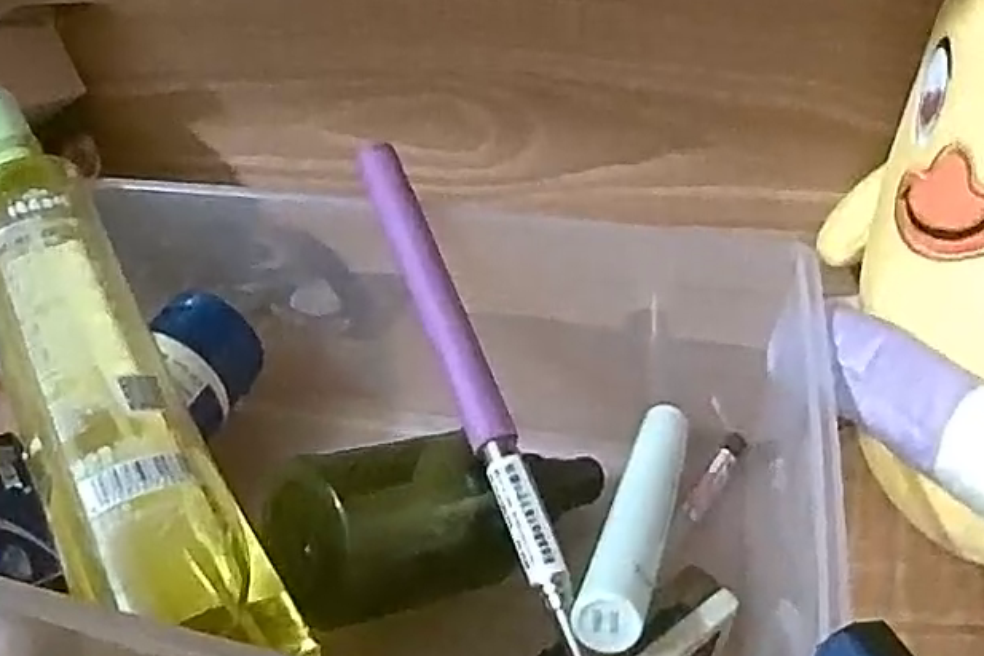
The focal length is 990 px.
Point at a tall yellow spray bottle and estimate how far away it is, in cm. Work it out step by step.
Pixel: (107, 417)
Endpoints: (19, 440), (164, 368)
Size in the image = √((164 - 19)² + (440 - 368)²) = 162 px
Real size ≈ 4.1 cm
Depth = focal length × real size / size in the image = 990 × 4.1 / 162 = 25.1 cm
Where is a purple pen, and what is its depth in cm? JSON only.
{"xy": [436, 294], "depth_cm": 24.7}
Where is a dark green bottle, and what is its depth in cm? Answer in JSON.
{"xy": [412, 521], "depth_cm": 22.2}
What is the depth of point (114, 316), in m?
0.250
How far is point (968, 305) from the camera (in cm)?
20.0
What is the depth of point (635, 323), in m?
0.281
